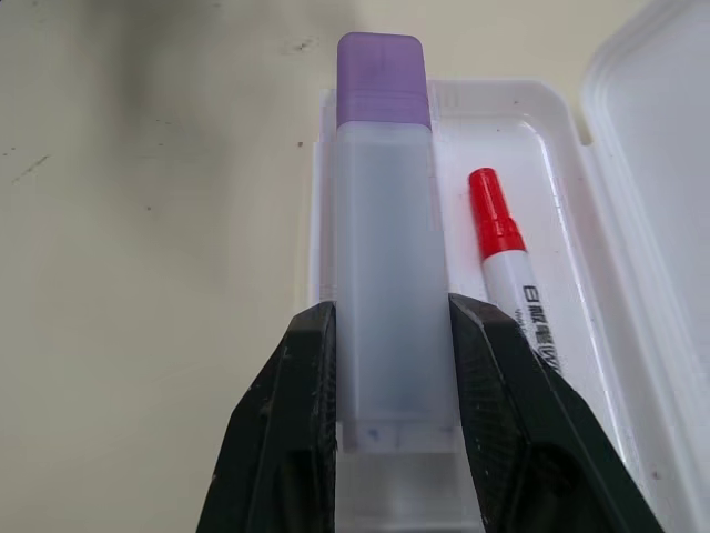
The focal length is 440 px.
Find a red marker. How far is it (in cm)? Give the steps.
Pixel: (511, 285)
Opposite edges: (485, 281), (530, 266)
Size in pixels = sqrt((530 - 485)^2 + (281 - 266)^2) = 47 px
Physical size ≈ 1.5 cm
Depth = focal length * physical size / size in pixels = 440 * 1.5 / 47 = 14.0 cm
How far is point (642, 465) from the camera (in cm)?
11.6
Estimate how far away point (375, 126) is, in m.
0.111
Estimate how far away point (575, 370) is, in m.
0.129
